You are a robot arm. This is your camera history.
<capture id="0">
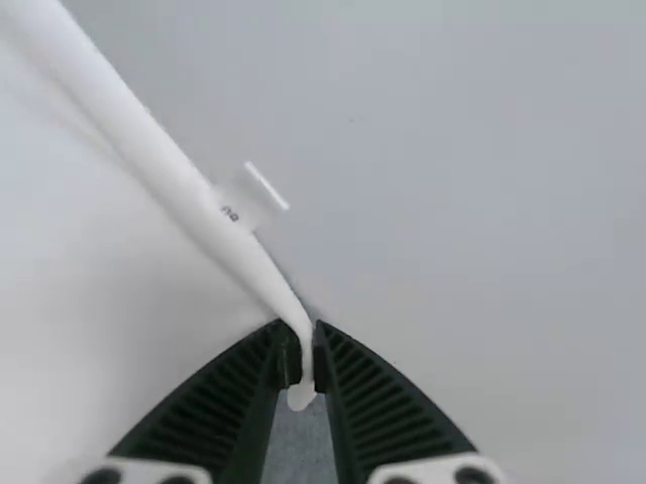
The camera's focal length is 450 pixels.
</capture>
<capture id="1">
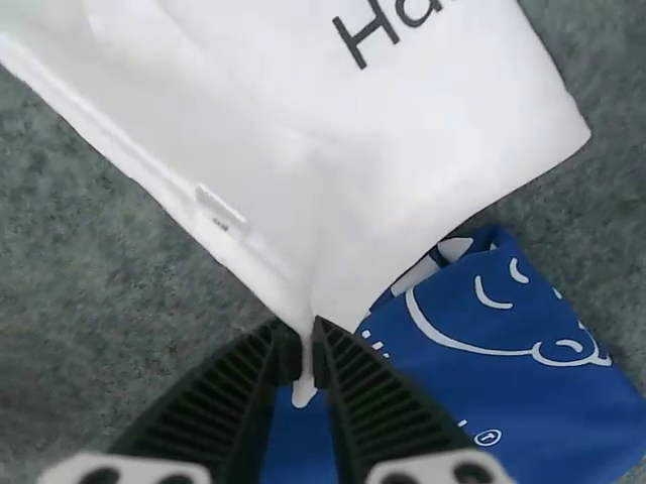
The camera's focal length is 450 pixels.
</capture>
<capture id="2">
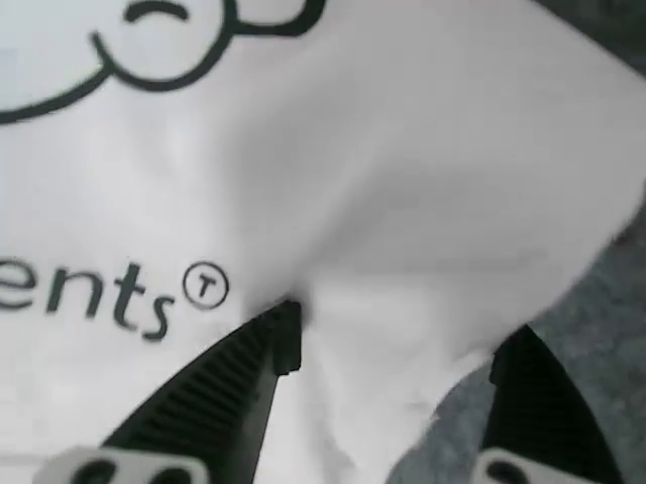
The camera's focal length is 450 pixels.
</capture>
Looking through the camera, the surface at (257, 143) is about 10.9cm away.
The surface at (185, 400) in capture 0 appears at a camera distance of 9.1cm.
